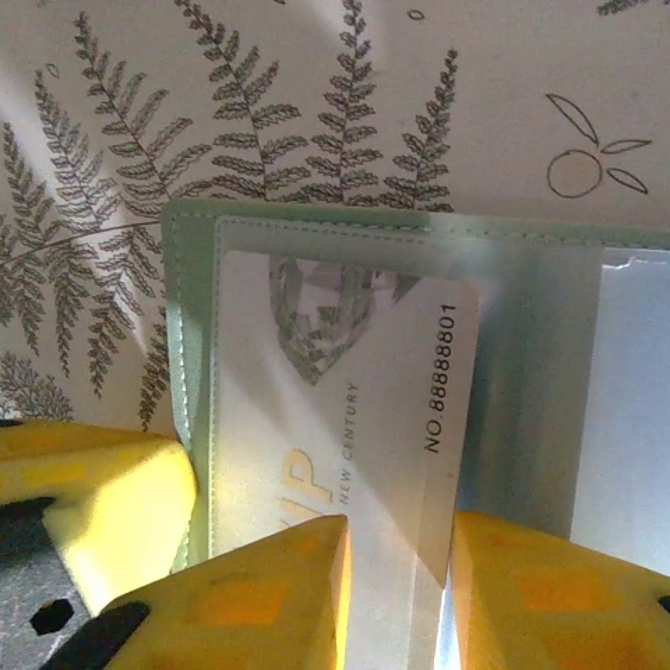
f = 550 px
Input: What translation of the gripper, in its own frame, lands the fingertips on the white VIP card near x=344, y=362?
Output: left: 0.4 inches, up: 1.0 inches, forward: 0.7 inches
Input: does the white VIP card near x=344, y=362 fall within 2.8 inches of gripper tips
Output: yes
